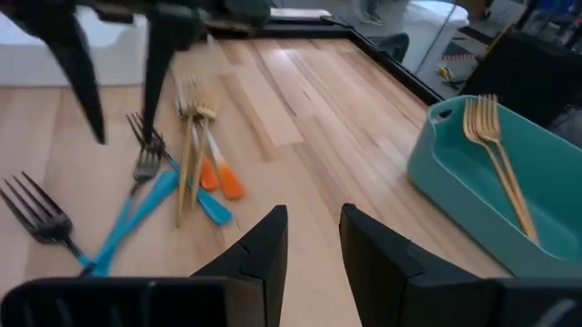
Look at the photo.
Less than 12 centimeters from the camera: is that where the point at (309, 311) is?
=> no
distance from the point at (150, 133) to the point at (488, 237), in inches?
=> 12.0 inches
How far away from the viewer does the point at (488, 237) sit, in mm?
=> 277 millimeters
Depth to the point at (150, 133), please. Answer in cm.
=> 19.6 centimeters
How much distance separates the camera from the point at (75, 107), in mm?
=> 351 millimeters
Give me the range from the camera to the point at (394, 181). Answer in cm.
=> 34.9 centimeters
